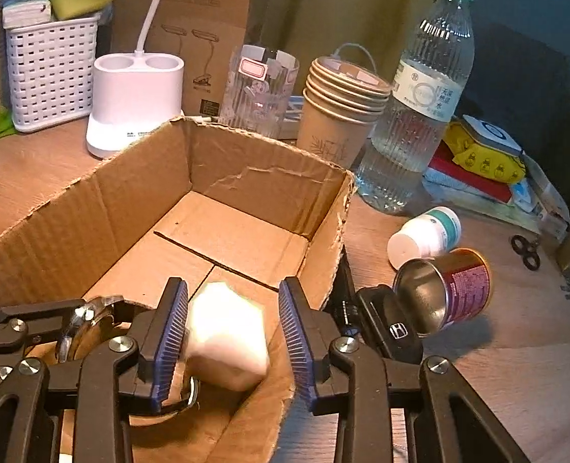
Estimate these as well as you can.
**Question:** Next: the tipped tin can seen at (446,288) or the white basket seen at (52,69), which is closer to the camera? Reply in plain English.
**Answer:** When the tipped tin can seen at (446,288) and the white basket seen at (52,69) are compared by distance to the camera, the closer is the tipped tin can.

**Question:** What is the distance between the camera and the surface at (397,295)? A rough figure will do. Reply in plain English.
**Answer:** The surface at (397,295) sits 22 centimeters from the camera.

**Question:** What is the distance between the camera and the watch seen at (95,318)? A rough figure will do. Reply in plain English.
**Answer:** The image puts the watch seen at (95,318) at a depth of 12 centimeters.

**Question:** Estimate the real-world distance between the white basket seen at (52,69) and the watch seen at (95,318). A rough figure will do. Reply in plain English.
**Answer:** Measured in 3D, the distance from the white basket seen at (52,69) to the watch seen at (95,318) is 25 centimeters.

